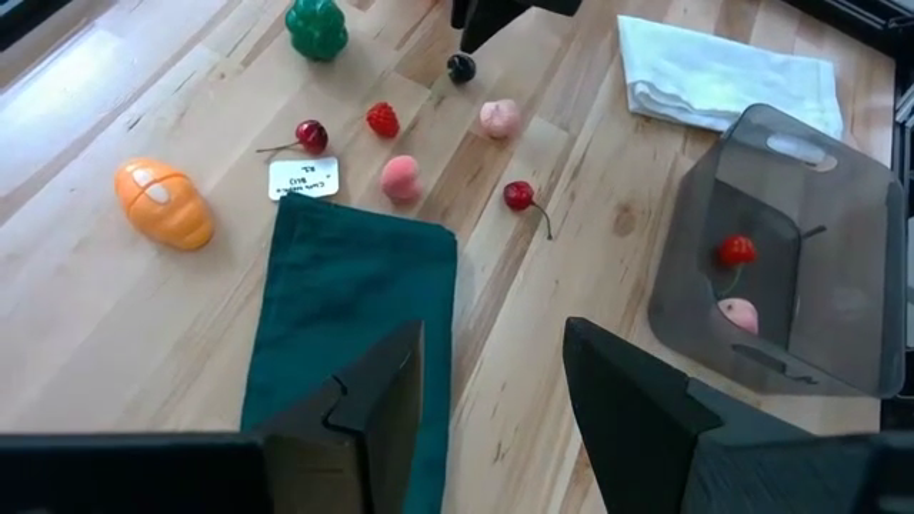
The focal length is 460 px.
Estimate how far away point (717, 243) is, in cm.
40.1
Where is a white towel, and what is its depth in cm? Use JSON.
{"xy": [700, 76], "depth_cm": 46.7}
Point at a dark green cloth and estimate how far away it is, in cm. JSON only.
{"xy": [363, 264], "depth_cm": 31.7}
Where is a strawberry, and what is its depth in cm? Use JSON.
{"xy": [379, 116], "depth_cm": 35.9}
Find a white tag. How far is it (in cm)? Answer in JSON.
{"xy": [309, 177], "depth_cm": 34.3}
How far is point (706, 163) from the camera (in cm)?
38.0
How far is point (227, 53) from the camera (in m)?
0.371
